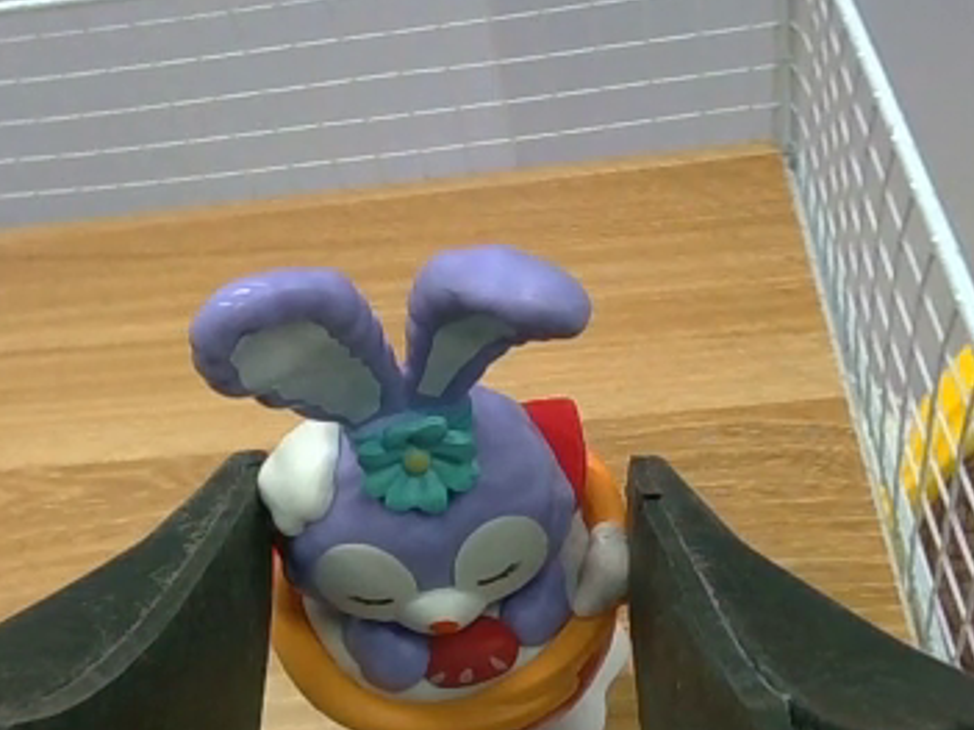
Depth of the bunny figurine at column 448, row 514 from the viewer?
~12.3 centimeters
